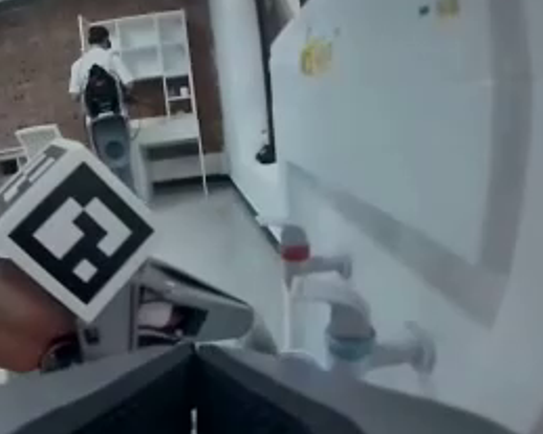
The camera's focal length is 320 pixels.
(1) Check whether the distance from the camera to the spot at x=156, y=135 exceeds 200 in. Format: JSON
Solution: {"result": false}
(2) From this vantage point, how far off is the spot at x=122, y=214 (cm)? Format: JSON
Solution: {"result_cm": 14.6}
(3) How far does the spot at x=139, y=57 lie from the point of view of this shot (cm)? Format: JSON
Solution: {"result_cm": 291.8}
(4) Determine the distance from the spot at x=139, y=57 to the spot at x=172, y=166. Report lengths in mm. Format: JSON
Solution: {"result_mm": 1313}
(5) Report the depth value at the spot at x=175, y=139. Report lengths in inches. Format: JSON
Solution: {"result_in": 120.3}
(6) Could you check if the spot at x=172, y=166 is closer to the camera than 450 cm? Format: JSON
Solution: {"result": true}
